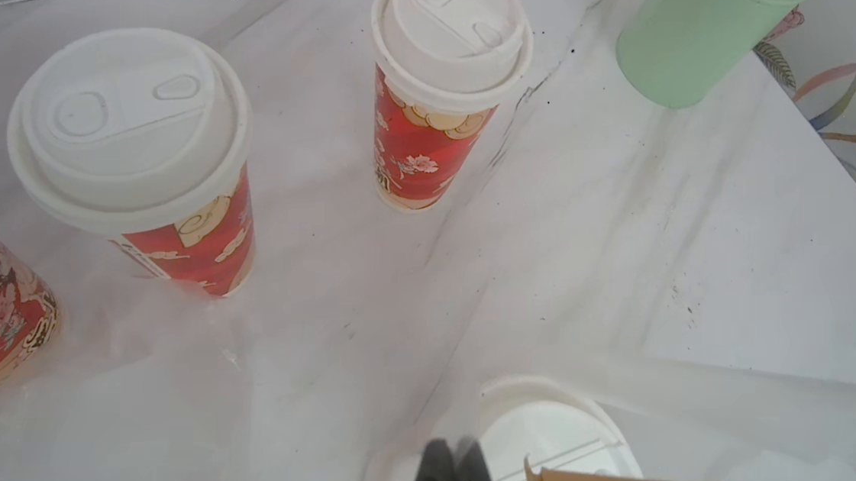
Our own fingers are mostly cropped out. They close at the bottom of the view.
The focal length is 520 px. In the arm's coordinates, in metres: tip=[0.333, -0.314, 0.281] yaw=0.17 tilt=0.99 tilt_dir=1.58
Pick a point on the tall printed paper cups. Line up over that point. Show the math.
Tall printed paper cups: pixel (428, 144)
Spot straight below the gripper: (357, 477)
Error right in the picture ~ 0.019 m
Error up in the picture ~ 0.157 m
Picture right, in the arm's axes = (cos(yaw), sin(yaw)) = (cos(0.17), sin(0.17)) = (0.986, 0.169)
Picture up, in the arm's axes = (-sin(yaw), cos(yaw)) = (-0.169, 0.986)
Move = error right * picture right + error up * picture up = 0.019 * (0.986, 0.169) + 0.157 * (-0.169, 0.986) = (-0.008, 0.158) m
New position = tip + move = (0.333, -0.314) + (-0.008, 0.158) = (0.325, -0.156) m
Length of the move = sqrt((-0.008)**2 + 0.158**2) = 0.158 m
Lined up already (within 0.02 m)? 0.158 >= 0.02, so no
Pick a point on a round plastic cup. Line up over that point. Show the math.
Round plastic cup: pixel (697, 26)
Spot straight below the gripper: (357, 477)
Error right in the picture ~ 0.250 m
Error up in the picture ~ 0.310 m
Picture right, in the arm's axes = (cos(yaw), sin(yaw)) = (cos(0.17), sin(0.17)) = (0.986, 0.169)
Picture up, in the arm's axes = (-sin(yaw), cos(yaw)) = (-0.169, 0.986)
Move = error right * picture right + error up * picture up = 0.250 * (0.986, 0.169) + 0.310 * (-0.169, 0.986) = (0.194, 0.348) m
New position = tip + move = (0.333, -0.314) + (0.194, 0.348) = (0.527, 0.034) m
Length of the move = sqrt(0.194**2 + 0.348**2) = 0.398 m
Lined up already (within 0.02 m)? 0.398 >= 0.02, so no
